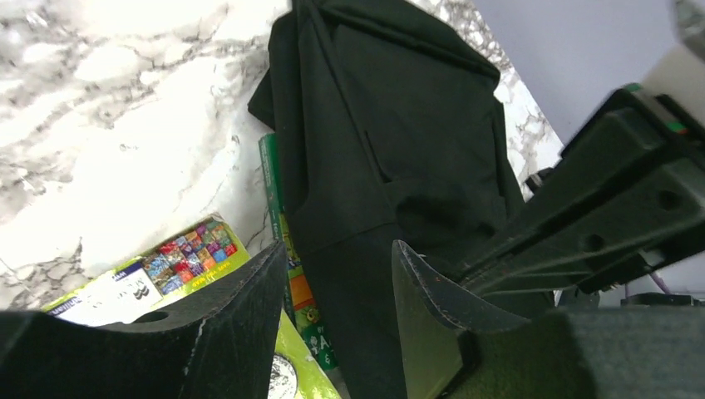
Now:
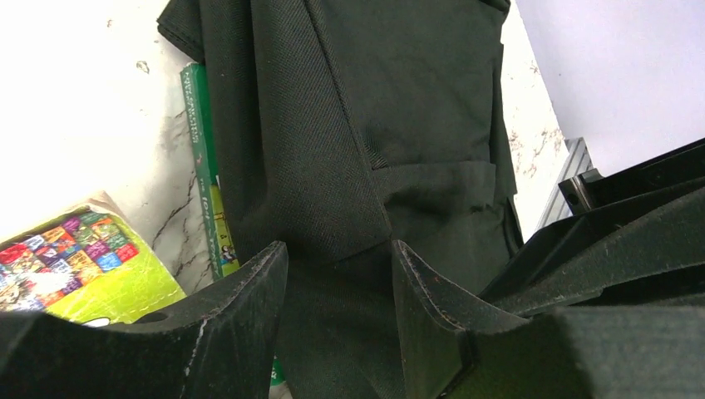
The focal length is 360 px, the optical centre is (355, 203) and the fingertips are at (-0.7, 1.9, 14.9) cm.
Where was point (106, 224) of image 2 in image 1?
[220, 229]
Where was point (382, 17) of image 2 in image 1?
[395, 88]
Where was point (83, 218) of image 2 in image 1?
[207, 225]
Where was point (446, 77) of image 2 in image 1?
[451, 128]
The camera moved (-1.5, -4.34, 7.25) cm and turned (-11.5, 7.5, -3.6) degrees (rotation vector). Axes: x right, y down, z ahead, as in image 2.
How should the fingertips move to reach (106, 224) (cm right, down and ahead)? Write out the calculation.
Same point in image 1: (220, 229)
Lens distortion: small
Without the rotation = (220, 229) rotated by (11.5, -7.5, 3.6) degrees = (162, 145)
Disparity in y = 145 - 224 = -79 px
Pixels from centre = 145 - 203 = -58 px
Depth = (focal length * move down - pixels from centre * move ahead) / disparity = (360 * (-4.34) - (-58) * 7.25) / (-79) = (-1562.4 - (-420.5)) / (-79) = -1141.9 / (-79) = 14.5 cm
Right of the camera = (x - centre x) * depth / focal length = (106 - 355) * 14.5 / 360 = -10.0 cm
Down from the camera = (y - centre y) * depth / focal length = (224 - 203) * 14.5 / 360 = 0.8 cm
Offset = (right, down, depth) - fingertips = (-10.0, 0.8, 14.5) - (-0.7, 1.9, 14.9) = (-9.3, -1.1, -0.4) cm
Between the fingers? no
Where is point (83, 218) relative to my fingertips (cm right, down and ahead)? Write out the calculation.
Same point in image 1: (207, 225)
Lens distortion: small
Without the rotation = (207, 225) rotated by (11.5, -7.5, 3.6) degrees = (147, 140)
Disparity in y = 140 - 218 = -78 px
Pixels from centre = 140 - 203 = -63 px
Depth = (focal length * move down - pixels from centre * move ahead) / disparity = (360 * (-4.34) - (-63) * 7.25) / (-78) = (-1562.4 - (-456.75)) / (-78) = -1105.65 / (-78) = 14.2 cm
Right of the camera = (x - centre x) * depth / focal length = (83 - 355) * 14.2 / 360 = -10.7 cm
Down from the camera = (y - centre y) * depth / focal length = (218 - 203) * 14.2 / 360 = 0.6 cm
Offset = (right, down, depth) - fingertips = (-10.7, 0.6, 14.2) - (-0.7, 1.9, 14.9) = (-10.0, -1.3, -0.7) cm
Between the fingers? no
